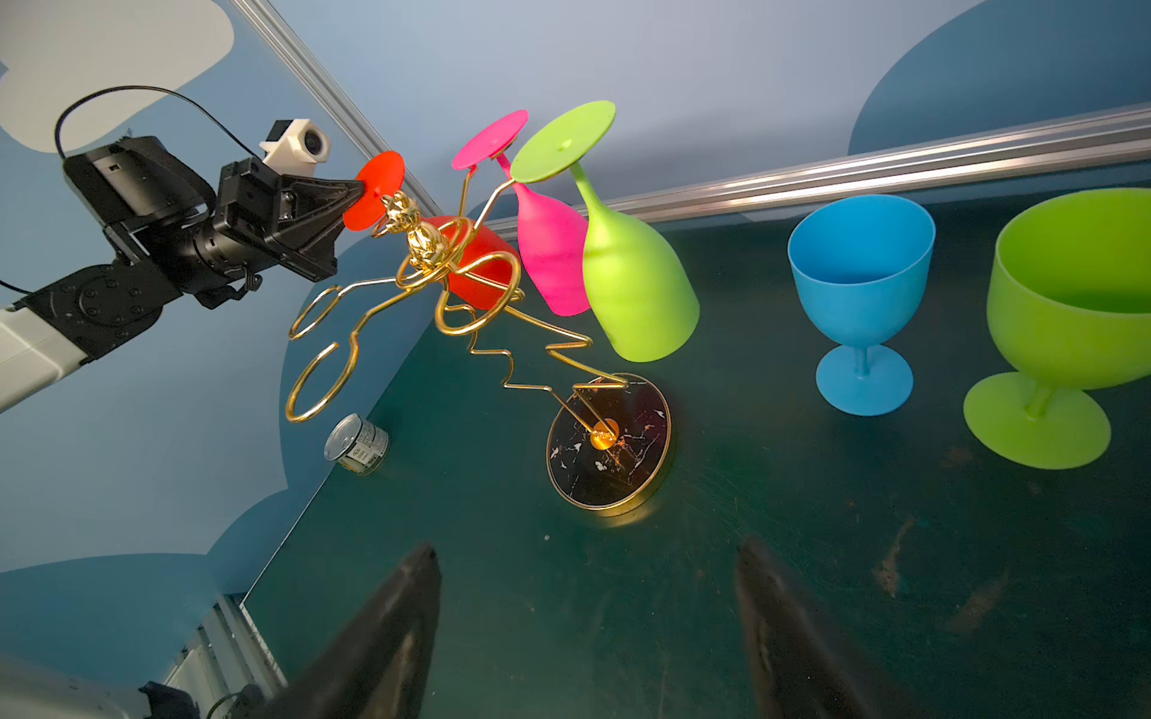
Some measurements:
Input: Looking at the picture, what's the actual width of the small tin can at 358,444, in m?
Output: Looks like 0.098m.
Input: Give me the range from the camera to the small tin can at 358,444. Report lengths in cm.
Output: Depth: 63.6cm.
